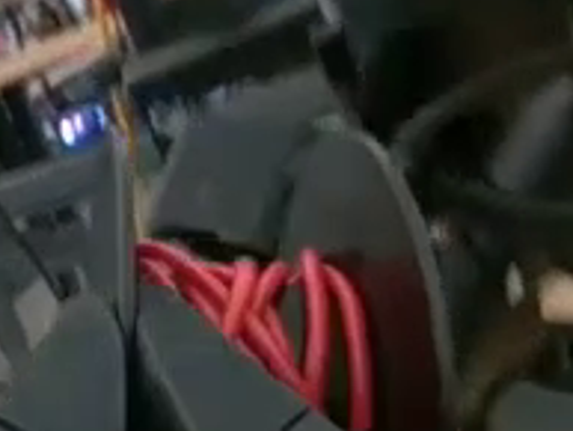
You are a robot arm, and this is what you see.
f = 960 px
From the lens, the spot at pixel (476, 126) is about 0.282m away.
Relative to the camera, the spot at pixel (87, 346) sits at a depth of 0.085m.
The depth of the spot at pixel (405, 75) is 0.266m.
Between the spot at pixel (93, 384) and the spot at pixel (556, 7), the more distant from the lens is the spot at pixel (556, 7).
